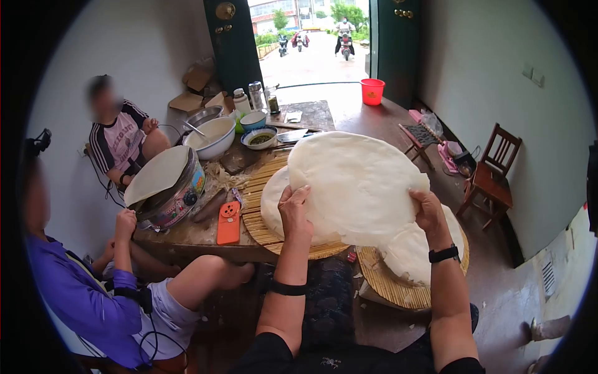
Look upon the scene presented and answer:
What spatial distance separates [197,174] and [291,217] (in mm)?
491

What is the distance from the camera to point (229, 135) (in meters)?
0.850

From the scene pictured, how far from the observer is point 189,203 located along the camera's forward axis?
57.5 cm

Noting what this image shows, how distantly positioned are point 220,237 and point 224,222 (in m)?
0.054

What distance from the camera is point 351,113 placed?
6.372 ft

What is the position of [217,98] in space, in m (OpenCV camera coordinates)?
(-1.087, -1.039, 1.824)

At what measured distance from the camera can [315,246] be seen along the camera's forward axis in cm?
49.7

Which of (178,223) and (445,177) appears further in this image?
(445,177)

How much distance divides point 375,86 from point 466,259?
73.74 inches

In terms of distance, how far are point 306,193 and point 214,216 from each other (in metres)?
0.403

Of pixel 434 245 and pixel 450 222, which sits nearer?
pixel 434 245

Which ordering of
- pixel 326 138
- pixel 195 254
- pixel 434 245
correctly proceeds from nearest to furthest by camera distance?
pixel 434 245 < pixel 326 138 < pixel 195 254

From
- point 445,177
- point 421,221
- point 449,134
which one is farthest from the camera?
point 449,134

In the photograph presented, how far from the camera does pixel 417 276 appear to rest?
514 mm

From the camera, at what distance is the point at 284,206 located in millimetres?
365

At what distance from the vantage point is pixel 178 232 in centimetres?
56.0

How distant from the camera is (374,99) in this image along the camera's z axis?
187.9 cm

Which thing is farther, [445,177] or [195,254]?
[445,177]

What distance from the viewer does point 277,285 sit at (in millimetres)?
333

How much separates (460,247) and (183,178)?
3.280 ft

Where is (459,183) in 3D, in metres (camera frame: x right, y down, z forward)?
(1.055, -0.043, 1.084)

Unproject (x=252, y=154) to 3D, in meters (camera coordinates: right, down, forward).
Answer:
(-0.265, -0.154, 0.816)

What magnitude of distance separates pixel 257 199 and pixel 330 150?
0.954 feet
